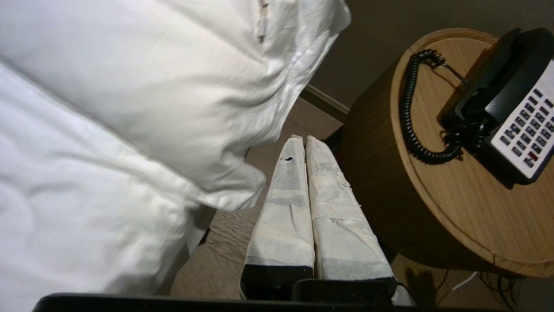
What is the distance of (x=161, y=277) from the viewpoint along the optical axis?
0.339 m

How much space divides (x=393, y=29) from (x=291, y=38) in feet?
1.478

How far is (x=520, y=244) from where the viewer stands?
38.8 centimetres

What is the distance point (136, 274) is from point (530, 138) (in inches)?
21.24

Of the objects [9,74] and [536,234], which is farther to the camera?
[536,234]

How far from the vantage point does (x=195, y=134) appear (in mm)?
284

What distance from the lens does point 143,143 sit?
0.287 metres

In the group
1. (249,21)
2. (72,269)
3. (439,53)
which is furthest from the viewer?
(439,53)

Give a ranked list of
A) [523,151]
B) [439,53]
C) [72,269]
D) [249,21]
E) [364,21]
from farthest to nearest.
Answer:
[364,21] > [439,53] > [523,151] > [249,21] > [72,269]

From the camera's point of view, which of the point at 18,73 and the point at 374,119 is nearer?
the point at 18,73

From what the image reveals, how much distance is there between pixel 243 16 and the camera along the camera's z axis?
31.3 cm

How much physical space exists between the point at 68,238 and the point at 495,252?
505 mm

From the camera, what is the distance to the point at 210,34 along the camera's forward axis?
0.292m

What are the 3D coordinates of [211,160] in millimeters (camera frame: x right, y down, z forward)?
(-70, 2, 300)

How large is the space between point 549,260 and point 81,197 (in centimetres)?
59.6

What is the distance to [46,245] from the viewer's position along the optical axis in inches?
9.90

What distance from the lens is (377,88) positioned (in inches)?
17.86

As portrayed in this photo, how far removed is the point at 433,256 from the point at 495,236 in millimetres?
89

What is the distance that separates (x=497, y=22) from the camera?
1.887 feet

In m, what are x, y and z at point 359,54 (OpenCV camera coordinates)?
(0.240, -0.307, 0.822)

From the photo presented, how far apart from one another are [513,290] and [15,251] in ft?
4.803

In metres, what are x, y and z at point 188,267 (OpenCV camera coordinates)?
(-0.264, 0.319, 0.819)

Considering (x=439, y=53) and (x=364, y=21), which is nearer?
(x=439, y=53)
